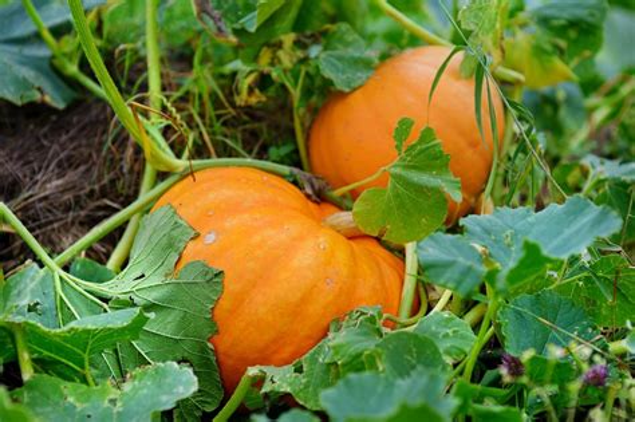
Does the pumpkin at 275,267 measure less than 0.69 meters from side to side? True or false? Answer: true
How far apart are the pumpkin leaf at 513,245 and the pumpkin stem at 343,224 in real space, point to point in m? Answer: The distance is about 0.4 meters.
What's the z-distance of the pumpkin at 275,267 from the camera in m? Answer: Somewhere near 1.5 meters.
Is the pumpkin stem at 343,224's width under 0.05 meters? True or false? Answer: true
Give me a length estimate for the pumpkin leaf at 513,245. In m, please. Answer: I'd guess 0.2 meters.
